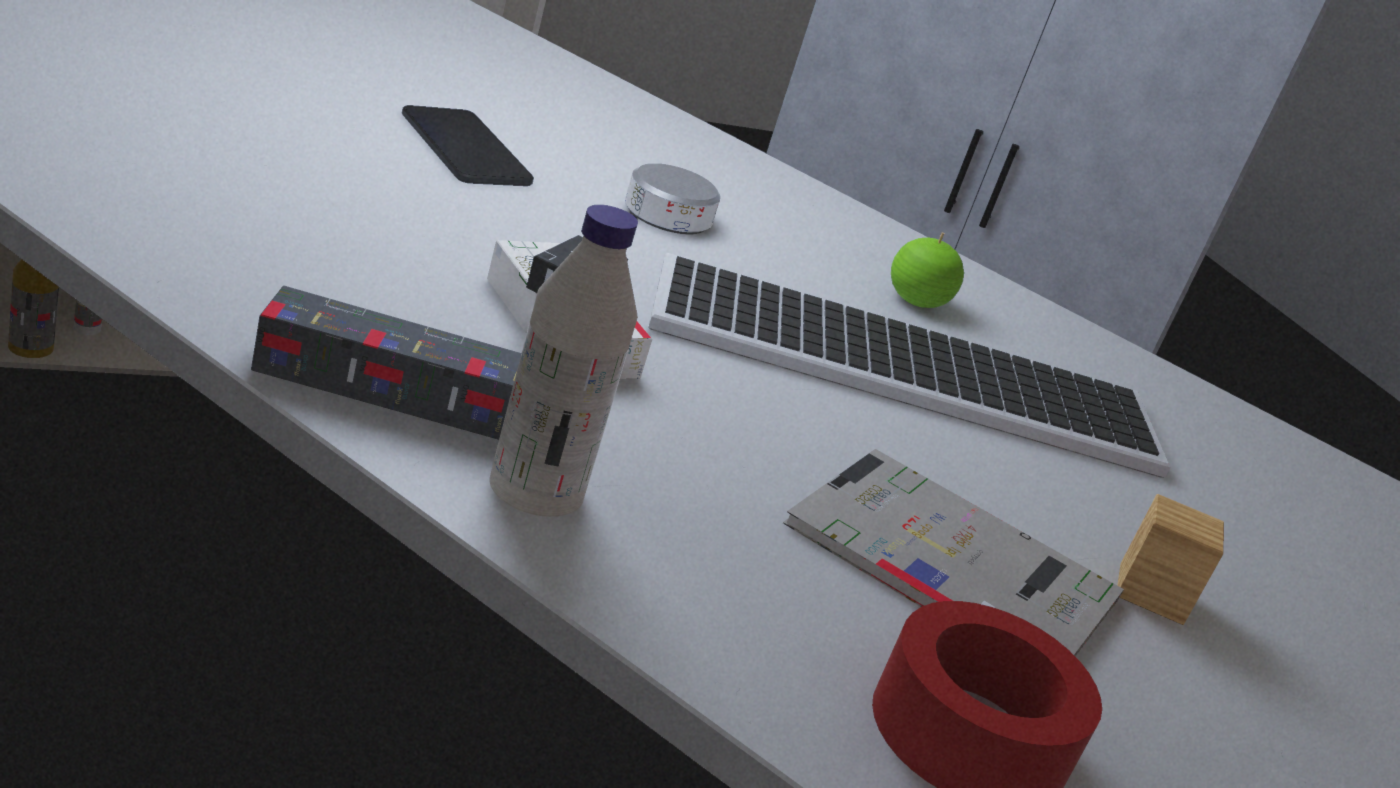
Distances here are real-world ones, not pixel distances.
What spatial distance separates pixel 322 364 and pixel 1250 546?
2.306 feet

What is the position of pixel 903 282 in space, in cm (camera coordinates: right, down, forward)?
(18.4, -10.1, 132.0)

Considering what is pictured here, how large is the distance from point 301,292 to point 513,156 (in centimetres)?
44.3

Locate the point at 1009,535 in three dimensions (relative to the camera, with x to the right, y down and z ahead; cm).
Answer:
(21.4, 9.8, 100.8)

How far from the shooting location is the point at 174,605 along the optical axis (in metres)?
1.924

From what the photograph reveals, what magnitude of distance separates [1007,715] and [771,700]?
0.127 m

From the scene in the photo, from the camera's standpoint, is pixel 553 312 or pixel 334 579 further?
pixel 334 579

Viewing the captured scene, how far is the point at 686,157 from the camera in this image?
1517 millimetres

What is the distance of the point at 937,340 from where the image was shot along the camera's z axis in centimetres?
124.8

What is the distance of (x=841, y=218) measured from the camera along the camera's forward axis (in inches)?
58.71

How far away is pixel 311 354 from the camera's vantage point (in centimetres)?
92.5

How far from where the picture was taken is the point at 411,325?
95.7cm

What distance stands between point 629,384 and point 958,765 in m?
0.404

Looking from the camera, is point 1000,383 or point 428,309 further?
point 1000,383

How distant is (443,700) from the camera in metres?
1.914

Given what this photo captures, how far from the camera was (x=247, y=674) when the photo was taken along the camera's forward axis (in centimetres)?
185.4

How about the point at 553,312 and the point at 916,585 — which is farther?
the point at 916,585

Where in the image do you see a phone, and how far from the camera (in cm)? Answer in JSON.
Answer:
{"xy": [467, 146], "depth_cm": 134.8}
